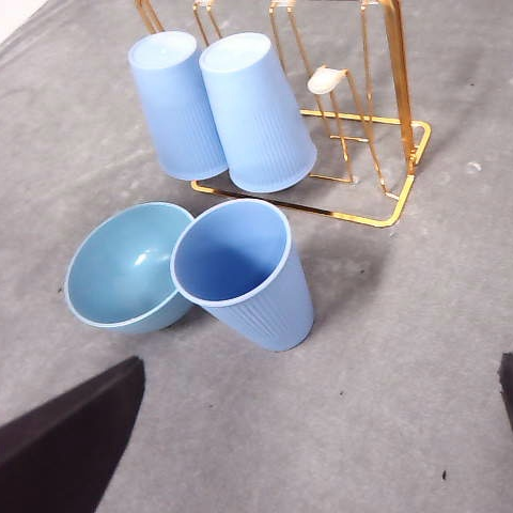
The true width of the cup is 10.8 cm.
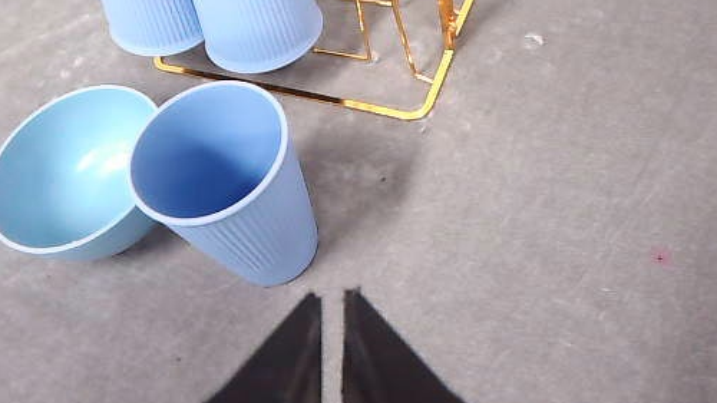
The true width of the ribbed blue cup is 7.6 cm.
